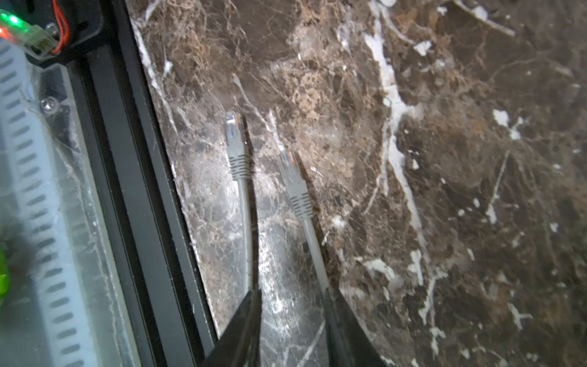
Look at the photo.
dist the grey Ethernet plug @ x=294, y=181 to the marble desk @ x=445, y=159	9.6 centimetres
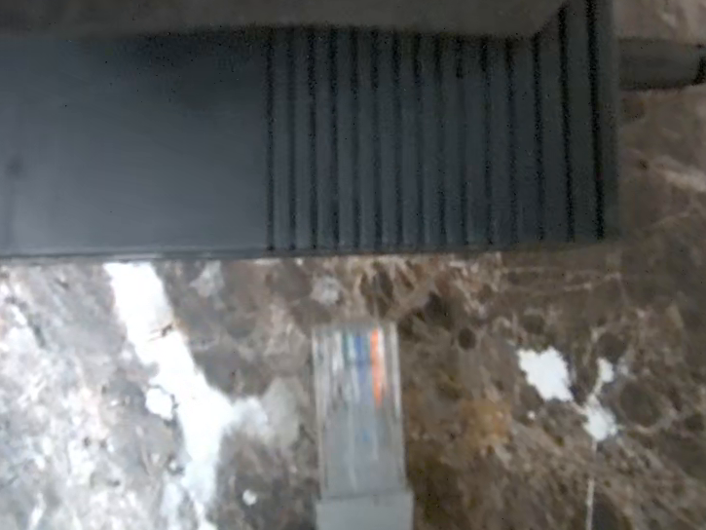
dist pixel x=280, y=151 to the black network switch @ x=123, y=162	2.1 centimetres
